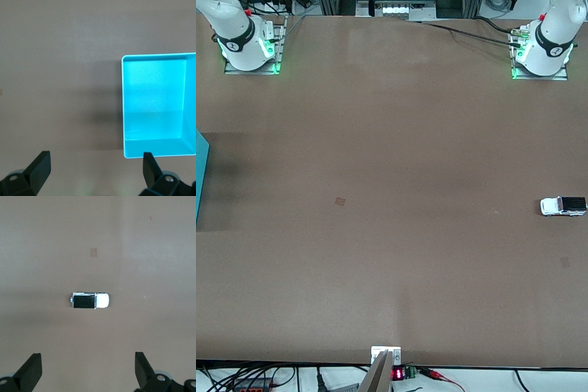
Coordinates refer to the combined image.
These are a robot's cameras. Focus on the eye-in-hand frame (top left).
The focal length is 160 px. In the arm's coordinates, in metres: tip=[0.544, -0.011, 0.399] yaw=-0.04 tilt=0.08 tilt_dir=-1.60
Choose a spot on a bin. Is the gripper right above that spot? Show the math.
Bin: pixel (195, 106)
Where the gripper would land: (104, 93)
Offset right in the image ~ 0.288 m
Offset up in the image ~ -0.031 m
Image right, in the arm's axes = (cos(yaw), sin(yaw)) = (cos(-0.04), sin(-0.04)) = (0.999, -0.040)
Image up, in the arm's axes = (-sin(yaw), cos(yaw)) = (0.040, 0.999)
Move = offset right * image right + offset up * image up = 0.288 * (0.999, -0.040) + (-0.031) * (0.040, 0.999) = (0.286, -0.042) m
Target = tip + move = (0.544, -0.011) + (0.286, -0.042) = (0.830, -0.053) m
Distance to move = sqrt(0.286**2 + (-0.042)**2) = 0.289 m
Lined up (within 0.02 m)? 0.289 >= 0.02, so no
